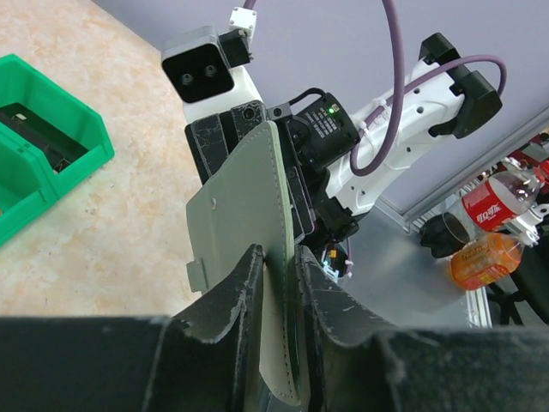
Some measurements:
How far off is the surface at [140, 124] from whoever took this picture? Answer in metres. That's 0.674 m.
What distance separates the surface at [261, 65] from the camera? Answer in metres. It's about 0.866 m away.
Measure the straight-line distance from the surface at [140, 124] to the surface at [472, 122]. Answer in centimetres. approx 53.7 cm
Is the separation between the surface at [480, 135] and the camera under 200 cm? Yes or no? yes
